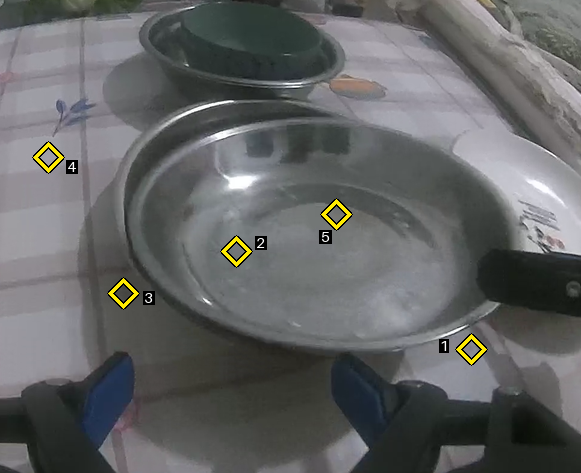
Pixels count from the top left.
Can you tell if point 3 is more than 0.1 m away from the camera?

Yes

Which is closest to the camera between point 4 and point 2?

point 2

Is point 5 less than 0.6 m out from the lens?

Yes

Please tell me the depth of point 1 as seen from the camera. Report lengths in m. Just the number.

0.240

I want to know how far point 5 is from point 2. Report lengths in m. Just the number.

0.059

